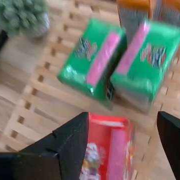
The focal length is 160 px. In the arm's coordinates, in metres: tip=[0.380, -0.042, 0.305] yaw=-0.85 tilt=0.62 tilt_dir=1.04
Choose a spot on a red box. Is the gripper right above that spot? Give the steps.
Red box: pixel (106, 150)
Going straight down, the gripper lands at: (137, 123)
Error right in the picture ≈ -0.018 m
Error up in the picture ≈ -0.024 m
Picture right, in the arm's axes = (cos(yaw), sin(yaw)) = (cos(-0.85), sin(-0.85)) = (0.660, -0.751)
Picture up, in the arm's axes = (-sin(yaw), cos(yaw)) = (0.751, 0.660)
Move = error right · picture right + error up · picture up = -0.018 · (0.660, -0.751) + (-0.024) · (0.751, 0.660) = (-0.030, -0.002) m
New position = tip + move = (0.380, -0.042) + (-0.030, -0.002) = (0.350, -0.044) m
Distance to move = √((-0.030)² + (-0.002)²) = 0.030 m
Lined up (within 0.02 m)? 0.030 ≥ 0.02, so no
